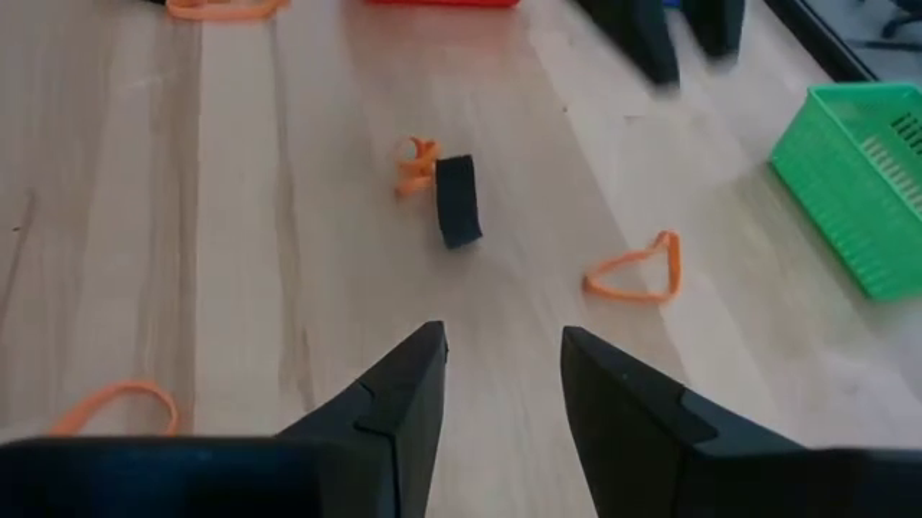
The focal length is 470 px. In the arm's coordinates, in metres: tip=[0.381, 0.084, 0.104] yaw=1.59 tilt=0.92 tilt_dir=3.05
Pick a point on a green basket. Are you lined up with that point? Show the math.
Green basket: at (846, 156)
Spot straight below the gripper: (452, 439)
Gap right in the picture: about 0.243 m
Gap up in the picture: about 0.169 m
Picture right, in the arm's axes = (cos(yaw), sin(yaw)) = (cos(1.59), sin(1.59)) = (-0.019, 1.000)
Picture up, in the arm's axes = (-sin(yaw), cos(yaw)) = (-1.000, -0.019)
Move = gap right * picture right + gap up * picture up = 0.243 * (-0.019, 1.000) + 0.169 * (-1.000, -0.019) = (-0.174, 0.240) m
Target = tip + move = (0.381, 0.084) + (-0.174, 0.240) = (0.207, 0.324) m
Distance to move = sqrt((-0.174)^2 + 0.240^2) = 0.296 m
Lined up (within 0.02 m)? 0.296 >= 0.02, so no
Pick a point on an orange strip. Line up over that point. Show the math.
Orange strip: at (667, 239)
Spot straight below the gripper: (452, 439)
Gap right in the picture: about 0.133 m
Gap up in the picture: about 0.122 m
Picture right, in the arm's axes = (cos(yaw), sin(yaw)) = (cos(1.59), sin(1.59)) = (-0.019, 1.000)
Picture up, in the arm's axes = (-sin(yaw), cos(yaw)) = (-1.000, -0.019)
Move = gap right * picture right + gap up * picture up = 0.133 * (-0.019, 1.000) + 0.122 * (-1.000, -0.019) = (-0.125, 0.131) m
Target = tip + move = (0.381, 0.084) + (-0.125, 0.131) = (0.256, 0.215) m
Distance to move = sqrt((-0.125)^2 + 0.131^2) = 0.181 m
Lined up before the move (within 0.02 m)? 0.181 >= 0.02, so no
